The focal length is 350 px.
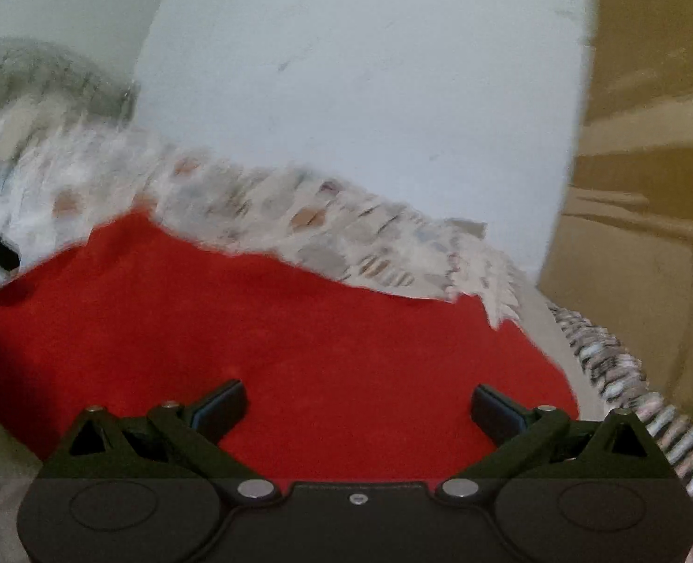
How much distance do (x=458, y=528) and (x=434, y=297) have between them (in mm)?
416

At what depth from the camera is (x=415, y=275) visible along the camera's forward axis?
49.5 centimetres

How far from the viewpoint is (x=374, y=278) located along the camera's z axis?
0.451 meters

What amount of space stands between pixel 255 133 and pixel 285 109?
0.584 ft

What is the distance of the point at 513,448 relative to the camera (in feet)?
0.215

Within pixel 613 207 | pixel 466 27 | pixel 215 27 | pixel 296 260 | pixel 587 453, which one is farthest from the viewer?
pixel 215 27

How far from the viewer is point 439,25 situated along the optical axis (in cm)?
120.3

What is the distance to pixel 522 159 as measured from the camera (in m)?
1.288

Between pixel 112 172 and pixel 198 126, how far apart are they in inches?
44.00

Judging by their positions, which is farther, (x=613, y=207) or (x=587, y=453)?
(x=613, y=207)

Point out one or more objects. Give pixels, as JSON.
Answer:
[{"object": "tan wooden panel", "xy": [658, 192]}]

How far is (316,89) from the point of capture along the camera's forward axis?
1.374m

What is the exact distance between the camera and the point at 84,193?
46.8 centimetres

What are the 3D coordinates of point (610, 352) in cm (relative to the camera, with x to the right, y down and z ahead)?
(43.6, 11.0, 44.6)

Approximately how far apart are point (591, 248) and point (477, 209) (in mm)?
529

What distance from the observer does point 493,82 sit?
4.035ft

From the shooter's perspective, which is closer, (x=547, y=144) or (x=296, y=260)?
(x=296, y=260)

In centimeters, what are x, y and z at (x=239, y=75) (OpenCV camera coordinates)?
(-51.9, -99.1, 140.8)
